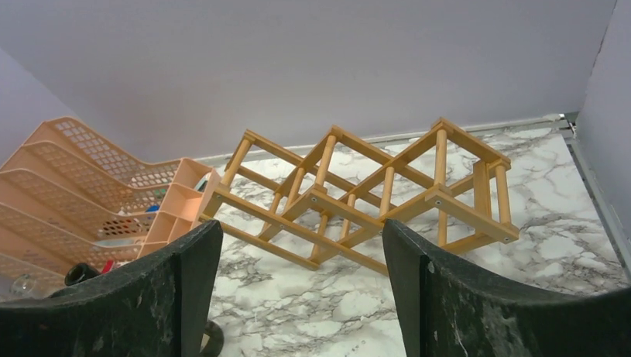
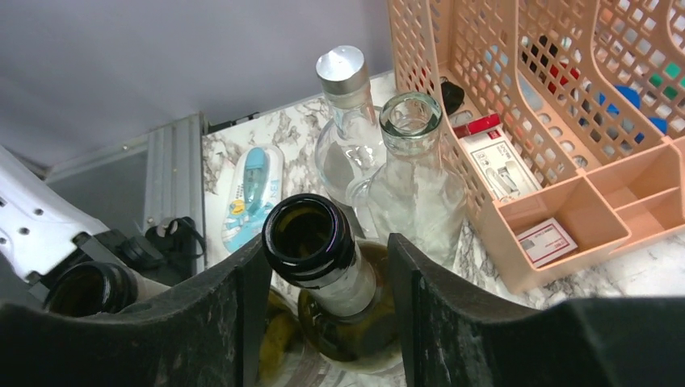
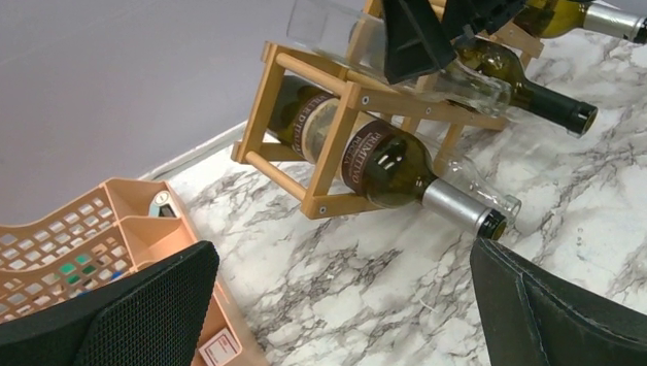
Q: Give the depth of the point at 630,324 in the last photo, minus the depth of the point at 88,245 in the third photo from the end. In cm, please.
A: -63.0
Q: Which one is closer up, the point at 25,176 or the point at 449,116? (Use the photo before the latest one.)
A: point at 25,176
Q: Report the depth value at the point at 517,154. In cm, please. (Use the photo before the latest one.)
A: 38.2
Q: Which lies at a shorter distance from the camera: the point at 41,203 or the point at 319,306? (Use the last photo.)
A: point at 319,306
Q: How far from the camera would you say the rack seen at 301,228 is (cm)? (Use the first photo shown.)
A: 51.3
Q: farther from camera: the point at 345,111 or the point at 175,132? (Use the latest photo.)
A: point at 175,132
